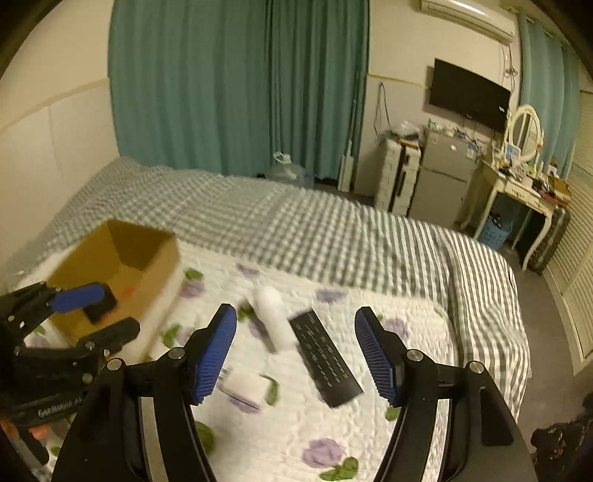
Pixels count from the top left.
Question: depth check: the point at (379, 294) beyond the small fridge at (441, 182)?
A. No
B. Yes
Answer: A. No

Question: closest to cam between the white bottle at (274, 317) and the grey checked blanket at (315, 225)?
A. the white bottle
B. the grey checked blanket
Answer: A. the white bottle

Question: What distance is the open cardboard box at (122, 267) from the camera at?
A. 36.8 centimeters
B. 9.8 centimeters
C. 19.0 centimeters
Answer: A. 36.8 centimeters

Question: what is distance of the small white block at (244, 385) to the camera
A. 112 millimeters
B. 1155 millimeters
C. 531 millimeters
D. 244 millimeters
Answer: D. 244 millimeters

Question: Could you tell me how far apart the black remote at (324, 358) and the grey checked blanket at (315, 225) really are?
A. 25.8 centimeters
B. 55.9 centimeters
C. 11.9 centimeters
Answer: A. 25.8 centimeters

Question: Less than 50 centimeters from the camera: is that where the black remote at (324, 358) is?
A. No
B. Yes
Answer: B. Yes

